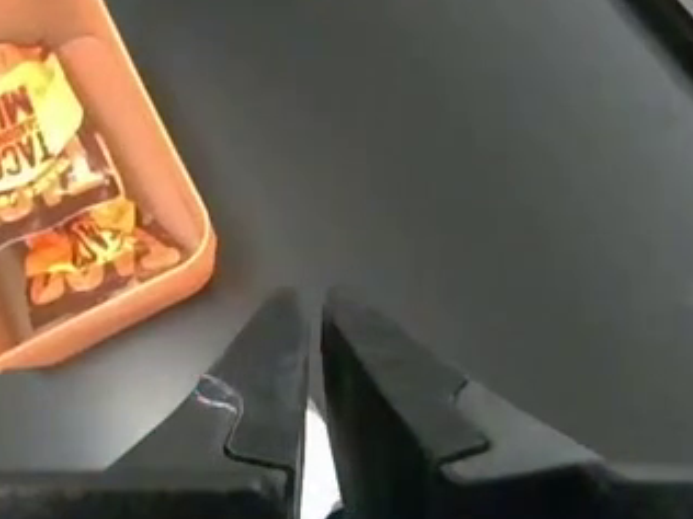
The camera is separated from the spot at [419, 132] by 37.9 centimetres.
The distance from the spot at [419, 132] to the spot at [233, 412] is 32.5 centimetres.
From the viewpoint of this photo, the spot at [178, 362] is 34.6 centimetres away.
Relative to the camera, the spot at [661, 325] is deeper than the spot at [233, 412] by 28.7 centimetres.
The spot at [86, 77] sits 37.3 centimetres from the camera.
